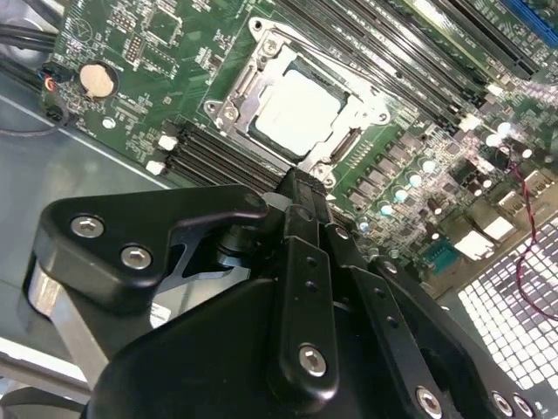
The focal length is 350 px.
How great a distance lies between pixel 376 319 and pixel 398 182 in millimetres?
180

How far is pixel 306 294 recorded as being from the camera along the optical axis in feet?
0.267

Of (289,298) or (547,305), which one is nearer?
(289,298)

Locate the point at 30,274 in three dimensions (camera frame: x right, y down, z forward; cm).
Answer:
(-5.4, 1.5, 7.4)

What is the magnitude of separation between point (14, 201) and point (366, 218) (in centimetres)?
21.9

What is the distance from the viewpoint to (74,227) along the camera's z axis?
0.071 meters

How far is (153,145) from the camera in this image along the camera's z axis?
23.8 cm

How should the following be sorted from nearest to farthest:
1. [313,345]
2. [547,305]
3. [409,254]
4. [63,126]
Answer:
[313,345] < [547,305] < [63,126] < [409,254]

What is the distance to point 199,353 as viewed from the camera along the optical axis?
0.063m

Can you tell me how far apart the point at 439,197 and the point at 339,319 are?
0.640 ft

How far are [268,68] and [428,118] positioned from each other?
4.22 inches

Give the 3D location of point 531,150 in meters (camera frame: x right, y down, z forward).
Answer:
(0.164, -0.037, 0.221)

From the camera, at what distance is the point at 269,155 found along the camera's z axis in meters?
0.238

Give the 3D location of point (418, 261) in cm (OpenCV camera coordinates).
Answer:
(11.5, 4.5, 28.3)

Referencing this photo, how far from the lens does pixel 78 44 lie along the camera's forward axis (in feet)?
0.677

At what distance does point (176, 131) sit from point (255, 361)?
0.582 ft

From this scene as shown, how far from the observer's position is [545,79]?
20.8 centimetres

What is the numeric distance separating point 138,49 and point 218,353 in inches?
7.91

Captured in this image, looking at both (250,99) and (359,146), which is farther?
(359,146)

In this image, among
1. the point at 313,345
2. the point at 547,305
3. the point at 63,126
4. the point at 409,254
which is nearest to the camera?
the point at 313,345

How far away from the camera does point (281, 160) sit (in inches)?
9.33

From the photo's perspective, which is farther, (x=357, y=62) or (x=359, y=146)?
(x=359, y=146)

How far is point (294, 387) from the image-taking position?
59 mm
